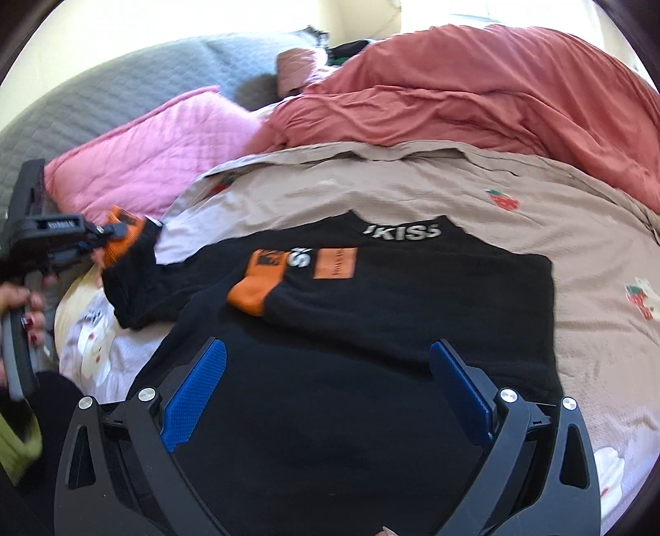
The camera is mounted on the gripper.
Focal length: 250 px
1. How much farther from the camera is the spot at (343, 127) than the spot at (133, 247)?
0.292 meters
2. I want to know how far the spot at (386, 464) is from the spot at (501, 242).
0.288 meters
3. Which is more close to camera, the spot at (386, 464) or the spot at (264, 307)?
the spot at (386, 464)
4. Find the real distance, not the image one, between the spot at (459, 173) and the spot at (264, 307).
0.408 meters
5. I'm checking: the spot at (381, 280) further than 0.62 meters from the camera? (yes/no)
no
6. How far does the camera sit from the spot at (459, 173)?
0.400 meters
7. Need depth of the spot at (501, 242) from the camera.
0.272 meters
